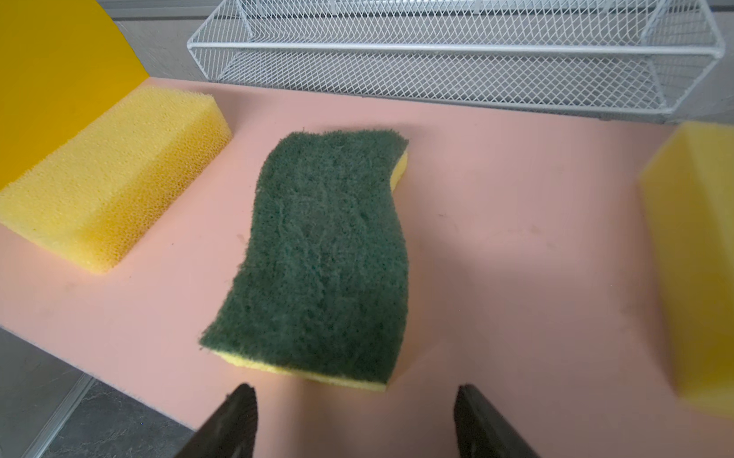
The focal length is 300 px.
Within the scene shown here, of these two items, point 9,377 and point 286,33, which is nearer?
point 286,33

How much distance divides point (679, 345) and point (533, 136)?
11.0 centimetres

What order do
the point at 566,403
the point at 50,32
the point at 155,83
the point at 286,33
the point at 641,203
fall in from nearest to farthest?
the point at 566,403, the point at 641,203, the point at 50,32, the point at 155,83, the point at 286,33

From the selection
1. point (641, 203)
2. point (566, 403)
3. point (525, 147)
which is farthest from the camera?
point (525, 147)

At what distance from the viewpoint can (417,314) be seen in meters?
0.122

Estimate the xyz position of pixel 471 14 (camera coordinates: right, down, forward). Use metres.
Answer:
(0.105, -0.204, 0.305)

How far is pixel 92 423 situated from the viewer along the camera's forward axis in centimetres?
49.0

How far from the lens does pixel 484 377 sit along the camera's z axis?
0.107 m

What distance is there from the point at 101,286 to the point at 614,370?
0.722 ft

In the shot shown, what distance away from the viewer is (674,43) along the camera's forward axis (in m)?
0.237

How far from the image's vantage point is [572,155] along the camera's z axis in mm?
162

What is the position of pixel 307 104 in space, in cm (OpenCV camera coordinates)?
(-4.4, -8.4, 21.5)

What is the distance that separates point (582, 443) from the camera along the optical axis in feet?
0.312

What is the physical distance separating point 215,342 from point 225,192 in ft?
0.315

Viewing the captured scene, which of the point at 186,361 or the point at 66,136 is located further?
the point at 66,136

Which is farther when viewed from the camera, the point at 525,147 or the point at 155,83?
the point at 155,83

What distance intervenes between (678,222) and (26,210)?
28.6cm

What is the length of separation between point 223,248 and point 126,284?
0.048 meters

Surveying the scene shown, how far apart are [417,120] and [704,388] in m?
0.161

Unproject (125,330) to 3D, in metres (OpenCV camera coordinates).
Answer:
(-0.108, 0.042, 0.130)

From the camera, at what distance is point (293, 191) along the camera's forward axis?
0.443 feet

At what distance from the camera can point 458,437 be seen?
0.309 feet

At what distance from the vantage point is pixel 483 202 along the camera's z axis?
0.150 meters
